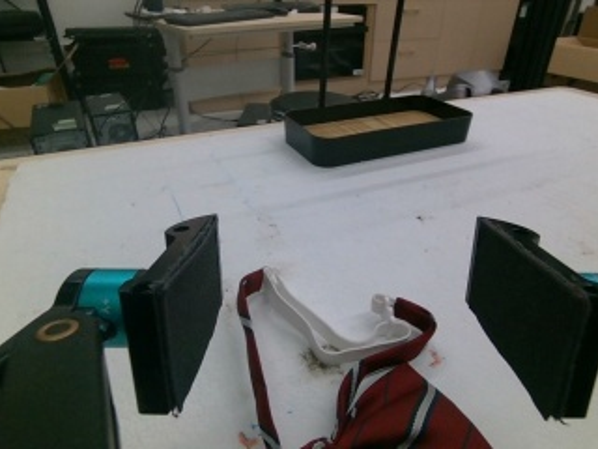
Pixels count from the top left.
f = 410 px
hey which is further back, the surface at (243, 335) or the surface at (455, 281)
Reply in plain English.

The surface at (455, 281), it's more distant.

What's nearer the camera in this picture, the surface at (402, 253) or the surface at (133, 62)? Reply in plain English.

Pretty sure it's the surface at (402, 253).

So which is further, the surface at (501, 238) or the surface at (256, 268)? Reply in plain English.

My answer is the surface at (256, 268).

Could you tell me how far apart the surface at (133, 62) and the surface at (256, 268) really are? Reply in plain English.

~269.3 cm

